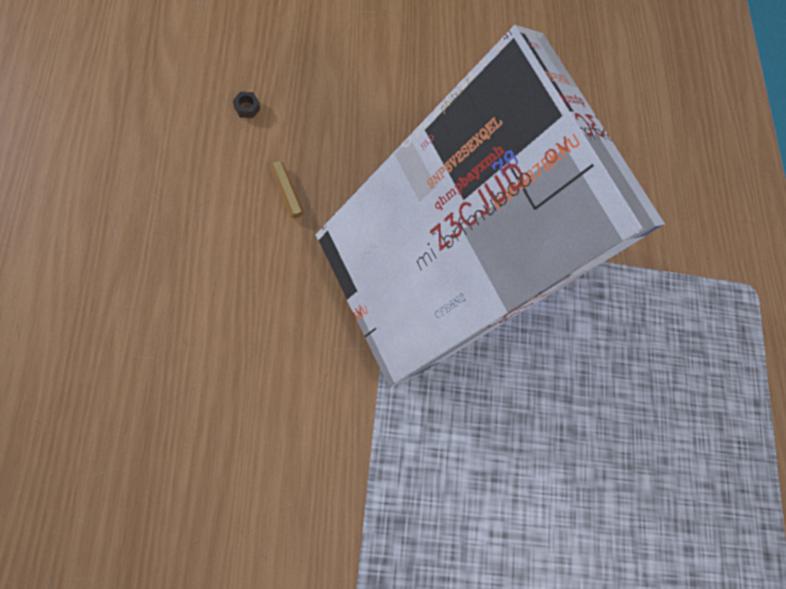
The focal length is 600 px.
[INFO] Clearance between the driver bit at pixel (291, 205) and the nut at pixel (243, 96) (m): 0.03 m
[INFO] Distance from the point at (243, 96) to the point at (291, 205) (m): 0.07 m
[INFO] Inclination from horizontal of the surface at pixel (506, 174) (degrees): 58°
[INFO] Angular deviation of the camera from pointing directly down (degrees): 20°
